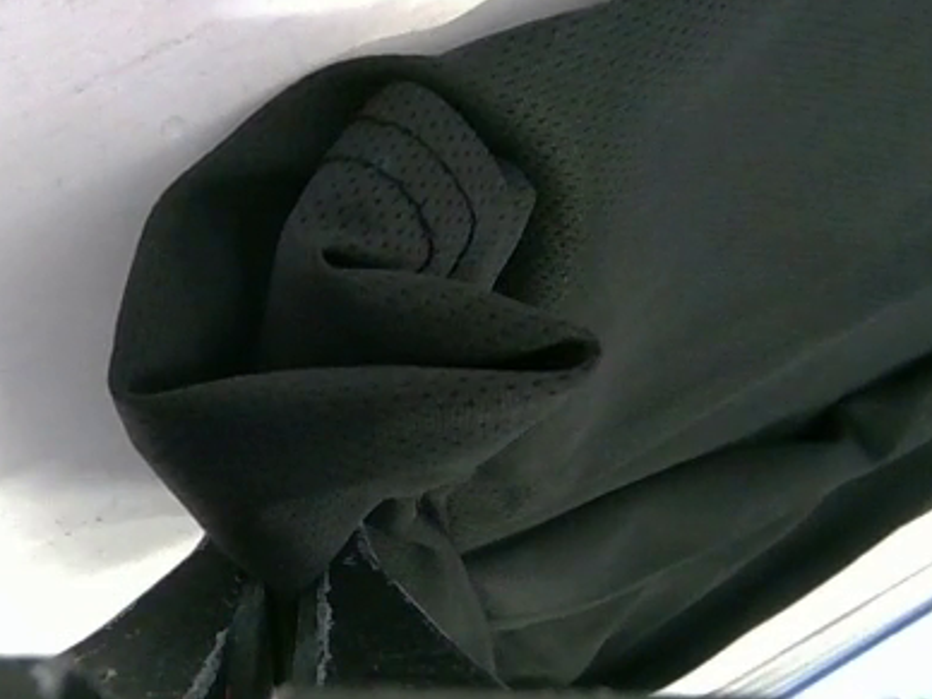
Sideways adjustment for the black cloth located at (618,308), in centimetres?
About 4.7 centimetres right.
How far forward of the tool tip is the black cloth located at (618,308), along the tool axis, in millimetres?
Around 18 millimetres forward.
